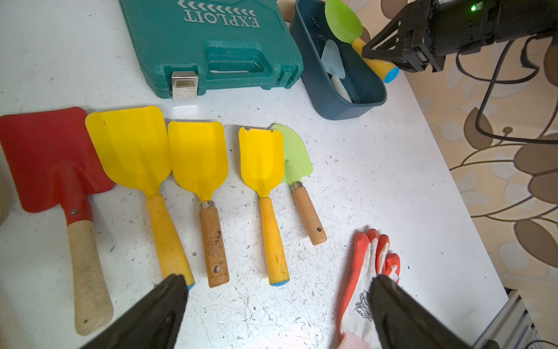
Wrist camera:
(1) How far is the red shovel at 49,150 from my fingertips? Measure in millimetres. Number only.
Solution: 260
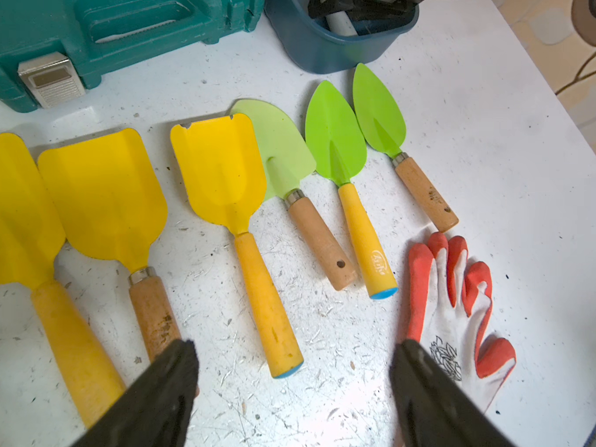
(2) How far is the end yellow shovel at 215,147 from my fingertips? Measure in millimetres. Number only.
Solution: 196
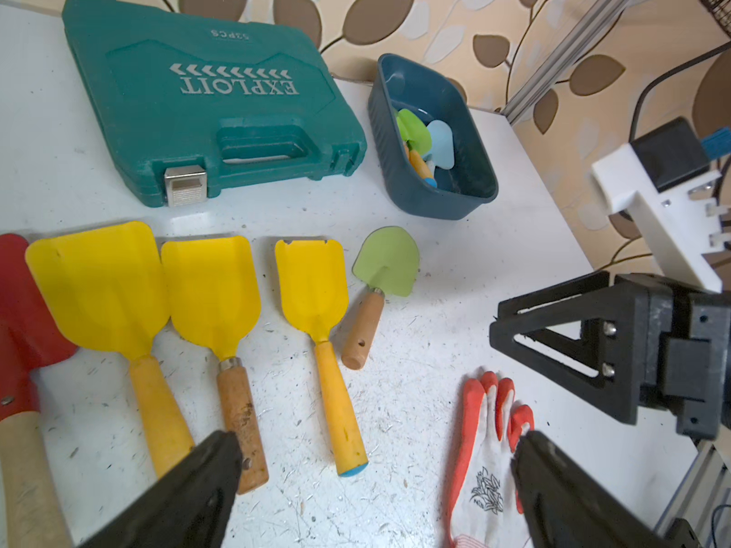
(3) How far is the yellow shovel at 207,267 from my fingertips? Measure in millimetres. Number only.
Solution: 231
